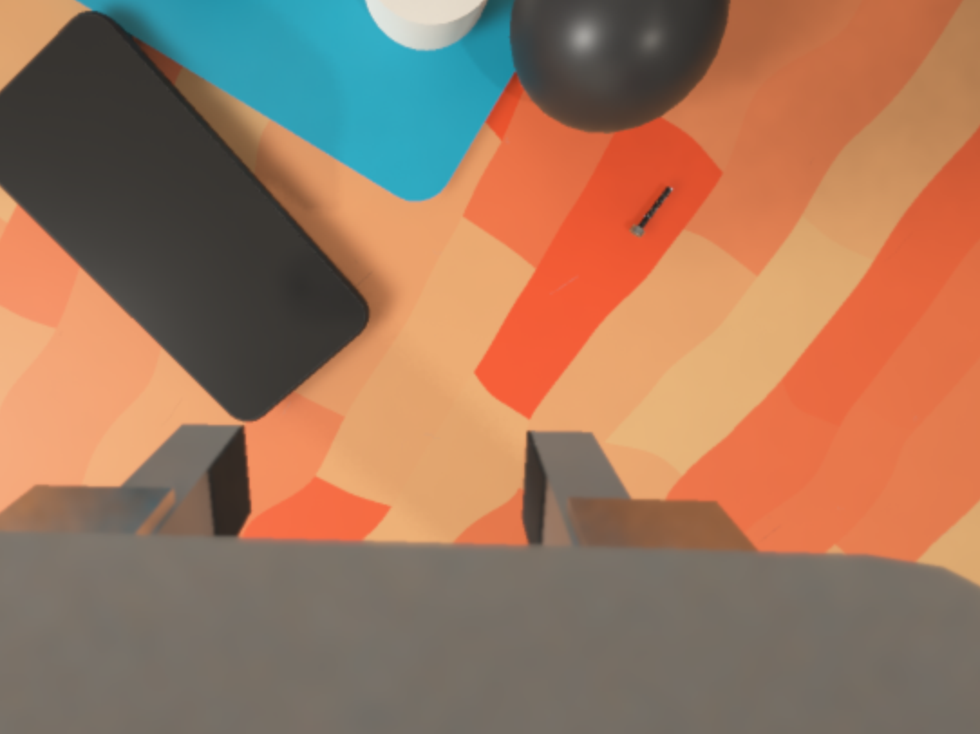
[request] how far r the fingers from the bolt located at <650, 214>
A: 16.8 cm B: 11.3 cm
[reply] A
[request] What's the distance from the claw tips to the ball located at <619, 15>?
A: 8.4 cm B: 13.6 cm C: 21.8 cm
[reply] B
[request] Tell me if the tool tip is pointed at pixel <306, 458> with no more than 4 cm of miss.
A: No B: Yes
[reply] A
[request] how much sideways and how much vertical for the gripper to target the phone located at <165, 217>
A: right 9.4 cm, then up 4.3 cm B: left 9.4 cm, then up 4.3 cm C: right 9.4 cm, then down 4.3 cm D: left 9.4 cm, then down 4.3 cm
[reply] B
